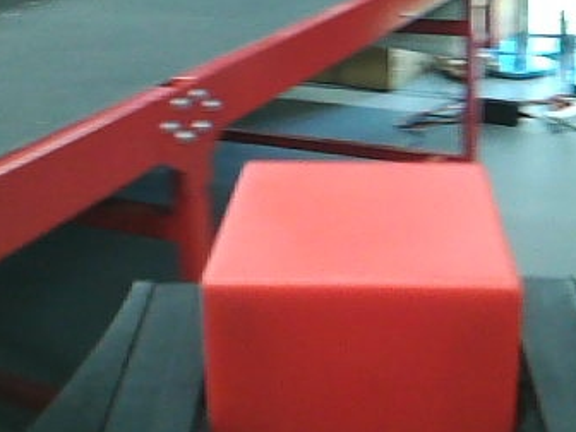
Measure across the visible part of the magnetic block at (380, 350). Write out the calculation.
Actual size ≈ 3.3 cm
Edges: (205, 348), (517, 352)
Size in the image = √((517 - 205)² + (352 - 348)²) = 312 px
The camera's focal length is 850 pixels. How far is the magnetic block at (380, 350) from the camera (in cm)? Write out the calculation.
Depth = focal length × actual size / size in the image = 850 × 3.3 / 312 = 9.0 cm
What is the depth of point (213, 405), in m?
0.092
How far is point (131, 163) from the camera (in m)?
1.106
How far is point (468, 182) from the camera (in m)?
0.107
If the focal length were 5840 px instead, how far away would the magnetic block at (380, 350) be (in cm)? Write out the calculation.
Depth = focal length × actual size / size in the image = 5840 × 3.3 / 312 = 61.8 cm
